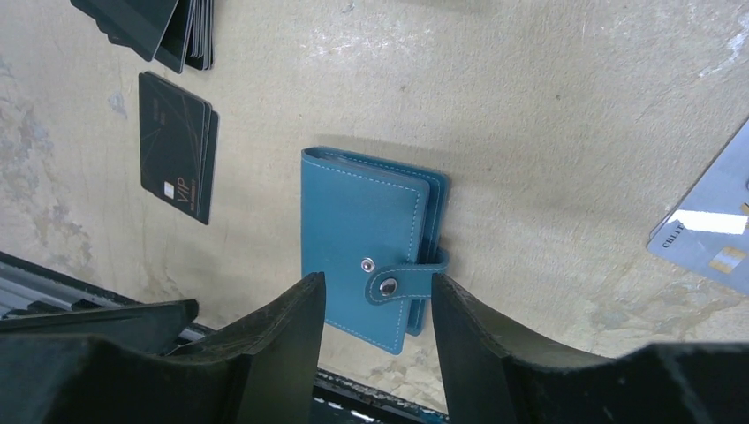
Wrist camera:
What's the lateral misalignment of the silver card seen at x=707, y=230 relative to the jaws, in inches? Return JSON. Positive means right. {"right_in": 5.3}
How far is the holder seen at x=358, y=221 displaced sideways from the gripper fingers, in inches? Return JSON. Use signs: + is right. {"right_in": -0.4}
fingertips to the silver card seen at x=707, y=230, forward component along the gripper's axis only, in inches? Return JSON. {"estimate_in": 0.8}
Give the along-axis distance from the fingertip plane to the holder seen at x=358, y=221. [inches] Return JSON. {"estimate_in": 2.0}
